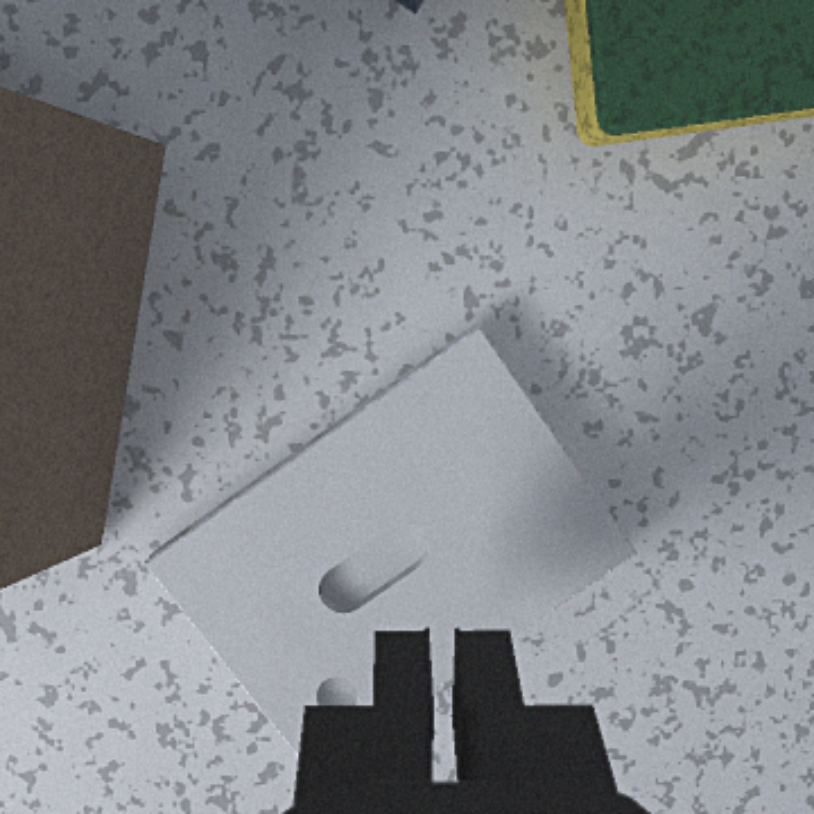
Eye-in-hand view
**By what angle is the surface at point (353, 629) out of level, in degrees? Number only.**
0

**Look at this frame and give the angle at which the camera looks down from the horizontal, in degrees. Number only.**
81

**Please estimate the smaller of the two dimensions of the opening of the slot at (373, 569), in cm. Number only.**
1

